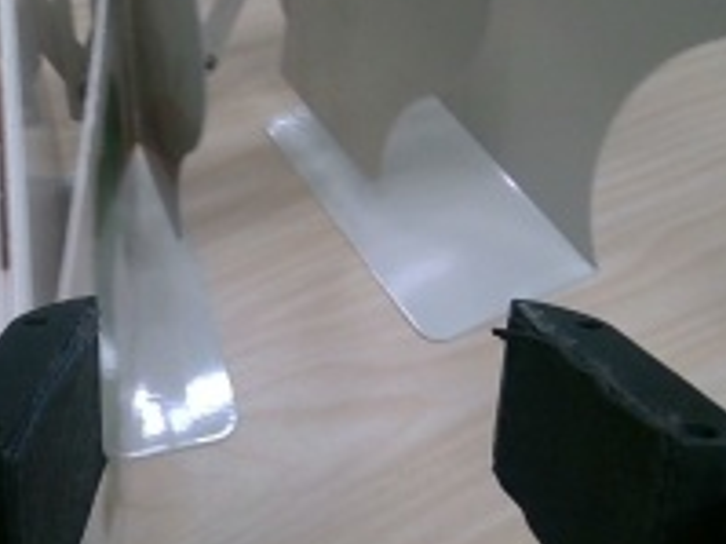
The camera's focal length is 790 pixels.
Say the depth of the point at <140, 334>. 28.9 cm
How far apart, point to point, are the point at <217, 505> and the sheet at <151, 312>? 8.1 cm
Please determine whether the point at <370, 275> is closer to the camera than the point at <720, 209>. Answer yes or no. yes
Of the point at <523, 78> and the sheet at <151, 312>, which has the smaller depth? the sheet at <151, 312>
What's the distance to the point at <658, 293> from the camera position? 34.6 cm
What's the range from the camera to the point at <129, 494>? 25.1 cm
